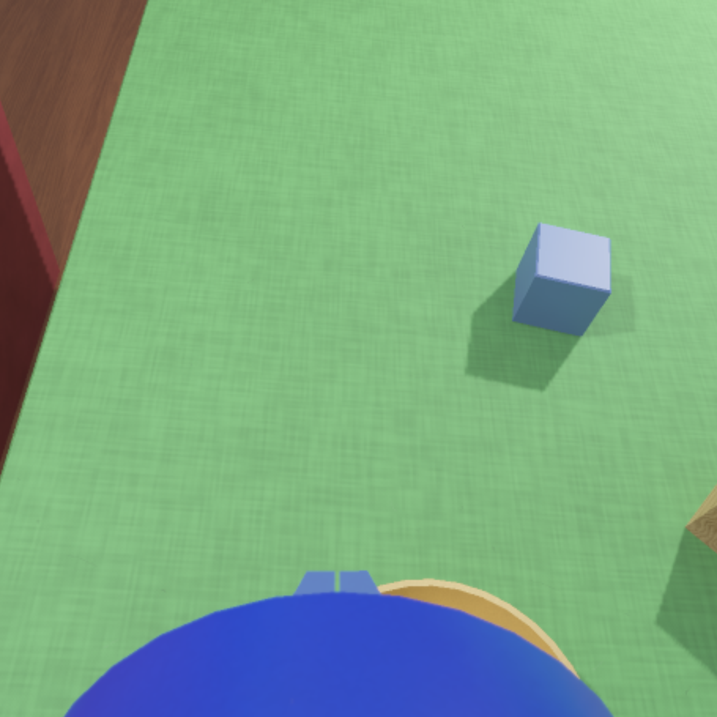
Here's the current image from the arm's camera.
Query: How far apart are the jaw tips and the cube at [561, 279]? Roughly is fine. Say it as you would aloud.
Result: three hundred thirty millimetres
Query: How far apart are the jaw tips and pixel [189, 350]? Roughly is fine. Say it as you would aloud.
Result: three hundred three millimetres
Query: How far apart are the jaw tips and pixel [52, 675]? Roughly is fine. Say it as you would aloud.
Result: two hundred forty-one millimetres
